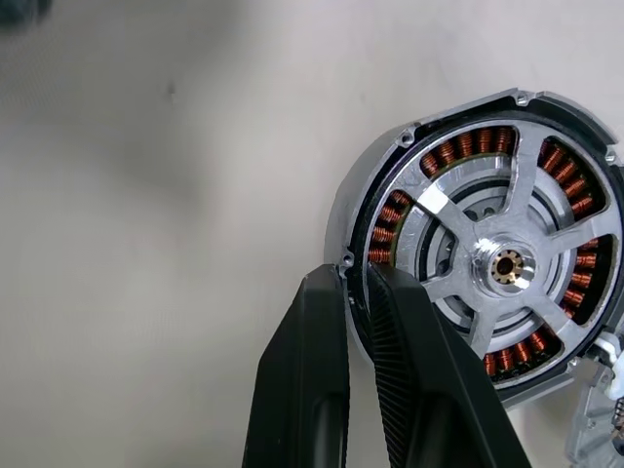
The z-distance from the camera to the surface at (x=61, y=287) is 3.9in.
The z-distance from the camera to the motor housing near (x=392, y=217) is 4.2in.
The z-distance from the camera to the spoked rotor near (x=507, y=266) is 4.2in.
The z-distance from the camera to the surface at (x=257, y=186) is 4.7in.
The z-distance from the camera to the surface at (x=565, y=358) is 4.5in.
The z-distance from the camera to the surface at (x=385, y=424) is 2.8in.
